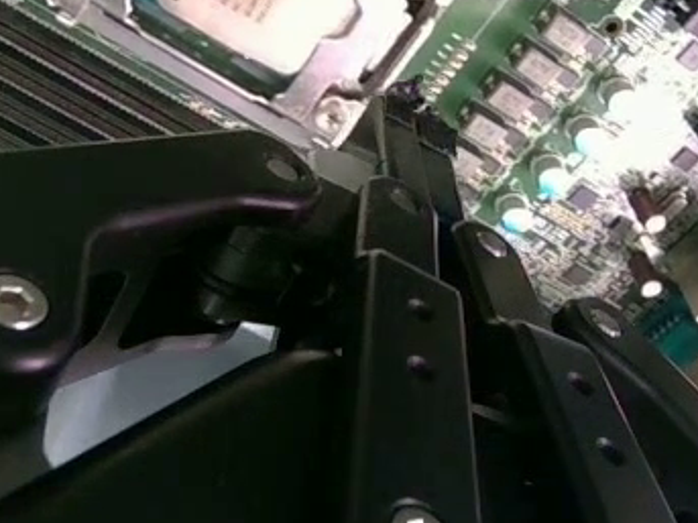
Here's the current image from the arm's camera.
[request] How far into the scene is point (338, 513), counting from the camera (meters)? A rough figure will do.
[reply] approximately 0.07 m
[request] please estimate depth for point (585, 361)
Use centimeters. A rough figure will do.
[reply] approximately 10 cm
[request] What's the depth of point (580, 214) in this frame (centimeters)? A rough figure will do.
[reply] approximately 22 cm
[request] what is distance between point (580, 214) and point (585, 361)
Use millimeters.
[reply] approximately 127 mm
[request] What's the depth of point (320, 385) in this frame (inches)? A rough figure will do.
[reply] approximately 3 in
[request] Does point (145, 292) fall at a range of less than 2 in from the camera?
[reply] nope
